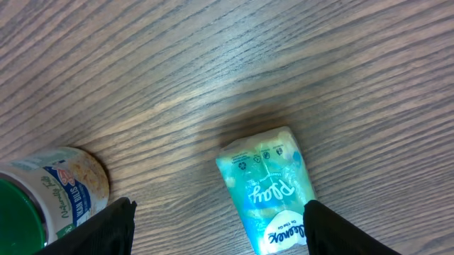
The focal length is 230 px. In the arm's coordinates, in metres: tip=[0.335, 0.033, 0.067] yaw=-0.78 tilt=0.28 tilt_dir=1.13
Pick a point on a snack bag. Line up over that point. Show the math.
Snack bag: pixel (260, 162)
Spot straight below the gripper: (232, 171)
Offset right in the picture ≈ 0.017 m
Offset up in the picture ≈ 0.007 m
Picture right, in the arm's axes = (cos(yaw), sin(yaw)) = (cos(-0.78), sin(-0.78)) = (0.711, -0.703)
Picture up, in the arm's axes = (-sin(yaw), cos(yaw)) = (0.703, 0.711)
Move = offset right × picture right + offset up × picture up = 0.017 × (0.711, -0.703) + 0.007 × (0.703, 0.711) = (0.017, -0.007) m
Target = tip + move = (0.335, 0.033) + (0.017, -0.007) = (0.352, 0.026) m
Length of the move = √(0.017² + (-0.007)²) = 0.018 m
Lined up before moving (within 0.02 m)? 0.018 < 0.02, so yes
